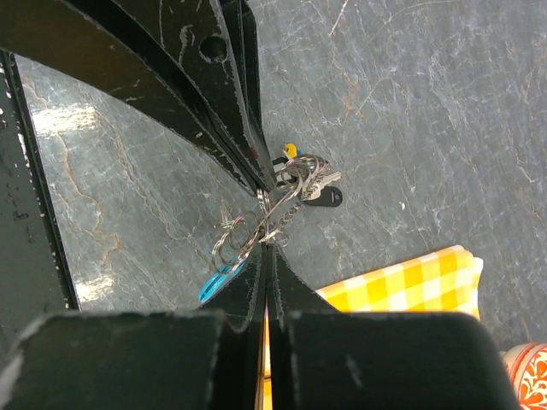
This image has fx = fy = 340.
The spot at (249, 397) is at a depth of 6.5 centimetres.
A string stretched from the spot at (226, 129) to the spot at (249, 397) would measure 8.7 centimetres.
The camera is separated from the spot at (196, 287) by 30.9 centimetres.
